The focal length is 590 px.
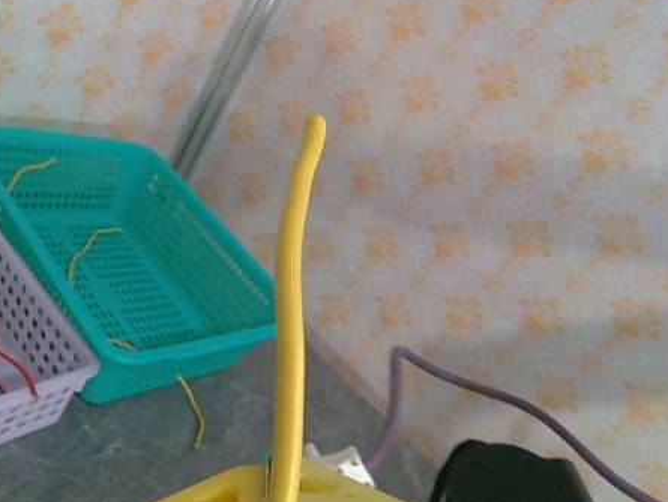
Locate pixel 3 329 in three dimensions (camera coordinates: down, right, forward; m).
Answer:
(0.074, -0.309, 0.520)

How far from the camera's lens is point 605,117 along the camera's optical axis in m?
0.67

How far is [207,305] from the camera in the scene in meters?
0.71

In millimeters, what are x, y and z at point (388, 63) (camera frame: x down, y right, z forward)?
(-240, 68, 777)

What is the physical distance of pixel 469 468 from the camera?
0.30 meters

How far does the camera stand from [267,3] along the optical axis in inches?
32.52

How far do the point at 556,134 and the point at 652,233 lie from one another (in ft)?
0.48

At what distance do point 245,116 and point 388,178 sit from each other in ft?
0.82

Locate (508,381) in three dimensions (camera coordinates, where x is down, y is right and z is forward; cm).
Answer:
(16.1, 21.4, 75.0)

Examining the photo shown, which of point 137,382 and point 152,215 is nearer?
point 137,382

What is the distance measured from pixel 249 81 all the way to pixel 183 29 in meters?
0.13

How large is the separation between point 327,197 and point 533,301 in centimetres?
30.3

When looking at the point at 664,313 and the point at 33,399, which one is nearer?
the point at 33,399

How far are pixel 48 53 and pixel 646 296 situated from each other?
71.7cm

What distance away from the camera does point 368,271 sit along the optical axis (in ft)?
2.71

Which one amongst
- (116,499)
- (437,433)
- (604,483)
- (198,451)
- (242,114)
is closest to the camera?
(116,499)

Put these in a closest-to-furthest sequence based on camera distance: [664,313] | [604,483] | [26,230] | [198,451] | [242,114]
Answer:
[26,230] < [198,451] < [664,313] < [604,483] < [242,114]

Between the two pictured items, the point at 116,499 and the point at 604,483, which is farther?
the point at 604,483

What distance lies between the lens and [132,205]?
0.78 m

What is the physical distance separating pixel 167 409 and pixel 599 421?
49.2 cm

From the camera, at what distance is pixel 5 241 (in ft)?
1.68

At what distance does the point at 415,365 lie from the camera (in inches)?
31.78

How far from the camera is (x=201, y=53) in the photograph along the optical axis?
83.7cm
